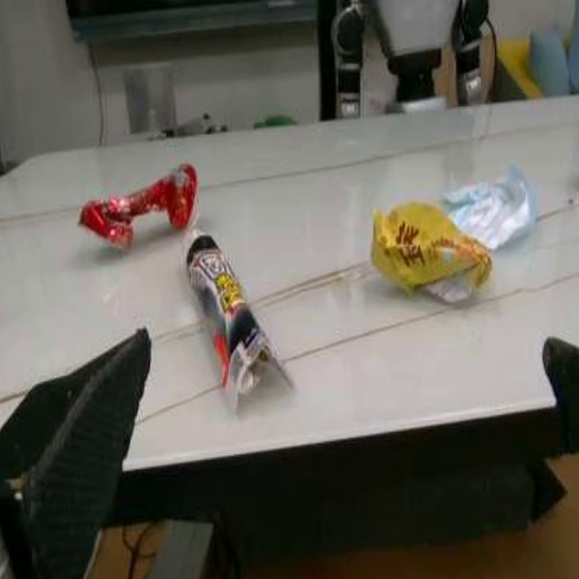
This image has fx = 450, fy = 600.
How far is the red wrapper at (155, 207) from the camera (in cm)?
45.4
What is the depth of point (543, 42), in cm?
218.6
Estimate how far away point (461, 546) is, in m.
1.150
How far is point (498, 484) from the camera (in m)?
1.120
